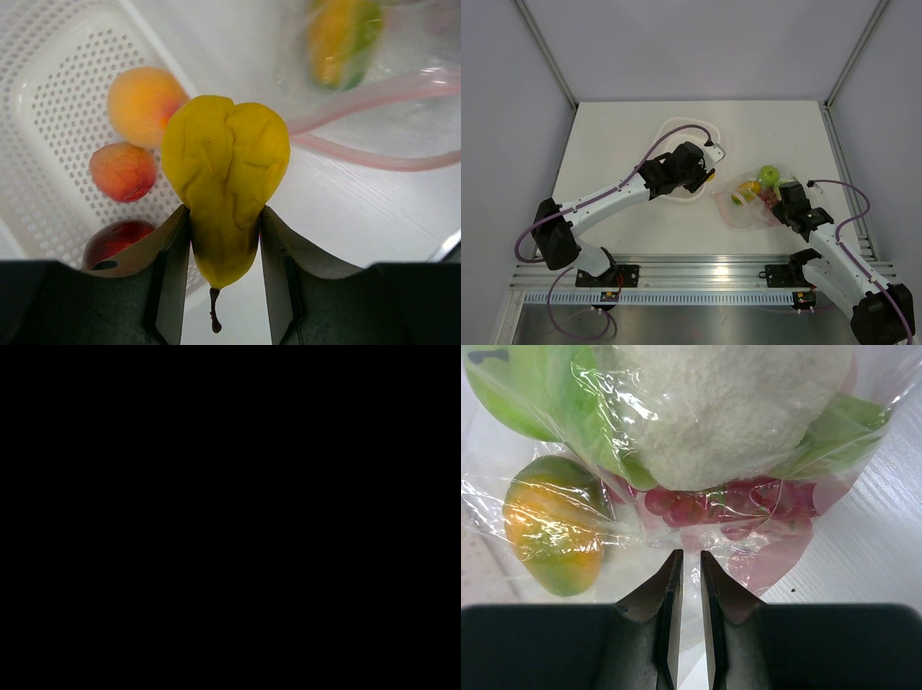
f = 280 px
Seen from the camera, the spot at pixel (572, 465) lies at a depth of 17.1 cm.
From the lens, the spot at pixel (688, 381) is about 8.7 cm away.
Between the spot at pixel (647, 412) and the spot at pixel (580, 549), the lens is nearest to the spot at pixel (647, 412).
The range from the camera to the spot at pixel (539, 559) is 18.1 cm.
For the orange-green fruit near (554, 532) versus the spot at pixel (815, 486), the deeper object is the orange-green fruit near (554, 532).
